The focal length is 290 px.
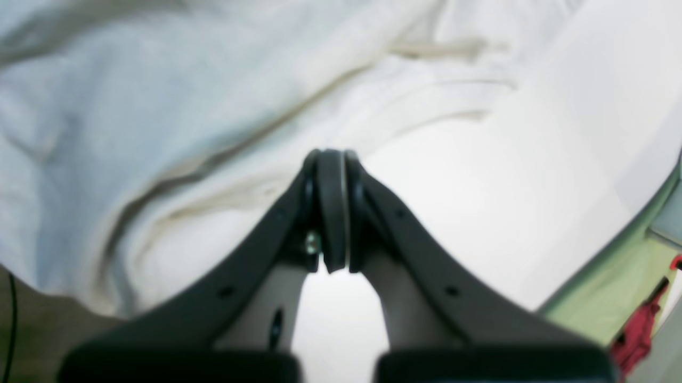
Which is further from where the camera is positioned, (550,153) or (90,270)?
(550,153)

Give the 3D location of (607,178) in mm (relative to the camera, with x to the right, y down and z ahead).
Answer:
(281, -14, 306)

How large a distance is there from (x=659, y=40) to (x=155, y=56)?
39.5cm

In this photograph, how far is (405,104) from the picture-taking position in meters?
0.169

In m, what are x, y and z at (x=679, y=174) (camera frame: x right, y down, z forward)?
(0.465, -0.024, 0.393)

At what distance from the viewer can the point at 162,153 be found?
0.128 meters

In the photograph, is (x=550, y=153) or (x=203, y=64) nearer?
(x=203, y=64)

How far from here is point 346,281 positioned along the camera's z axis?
0.203 m

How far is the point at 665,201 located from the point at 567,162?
0.288m

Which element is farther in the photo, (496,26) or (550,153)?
(550,153)

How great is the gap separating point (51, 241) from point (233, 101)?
0.101m

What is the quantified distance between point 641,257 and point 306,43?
573mm

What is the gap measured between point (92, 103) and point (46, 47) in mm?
22

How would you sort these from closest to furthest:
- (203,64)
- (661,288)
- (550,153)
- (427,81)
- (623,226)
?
(203,64)
(427,81)
(550,153)
(623,226)
(661,288)

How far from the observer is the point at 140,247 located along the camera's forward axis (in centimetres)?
14.0

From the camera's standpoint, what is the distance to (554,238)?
305 millimetres

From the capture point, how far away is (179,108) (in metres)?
0.125

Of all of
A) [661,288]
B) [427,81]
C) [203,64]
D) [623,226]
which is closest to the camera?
[203,64]

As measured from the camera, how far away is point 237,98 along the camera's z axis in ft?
0.431

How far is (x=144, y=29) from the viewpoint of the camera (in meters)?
0.110

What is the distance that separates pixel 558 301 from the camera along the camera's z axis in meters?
0.361

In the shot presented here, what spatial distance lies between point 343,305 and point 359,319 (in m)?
0.024

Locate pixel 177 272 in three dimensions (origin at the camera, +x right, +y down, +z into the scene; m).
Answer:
(-0.087, 0.042, 0.153)
